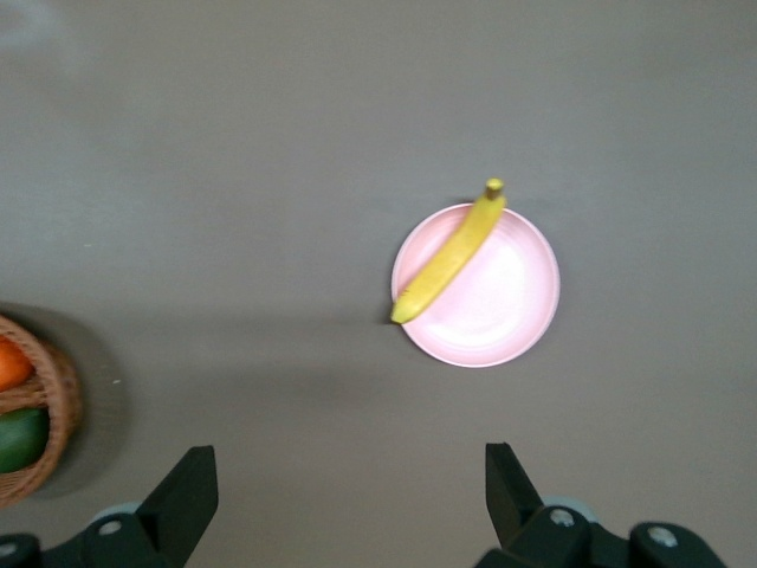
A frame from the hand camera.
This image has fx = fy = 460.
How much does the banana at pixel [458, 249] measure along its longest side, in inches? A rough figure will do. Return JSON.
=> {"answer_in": 7}
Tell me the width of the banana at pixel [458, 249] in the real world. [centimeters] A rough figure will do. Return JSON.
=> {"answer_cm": 3}
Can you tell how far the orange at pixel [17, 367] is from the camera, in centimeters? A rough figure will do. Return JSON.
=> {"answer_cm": 53}
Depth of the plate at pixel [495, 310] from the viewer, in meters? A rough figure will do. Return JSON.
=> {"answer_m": 0.57}
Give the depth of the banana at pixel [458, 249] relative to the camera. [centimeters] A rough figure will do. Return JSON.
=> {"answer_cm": 52}
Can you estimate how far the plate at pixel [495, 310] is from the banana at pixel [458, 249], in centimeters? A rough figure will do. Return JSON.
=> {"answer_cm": 10}
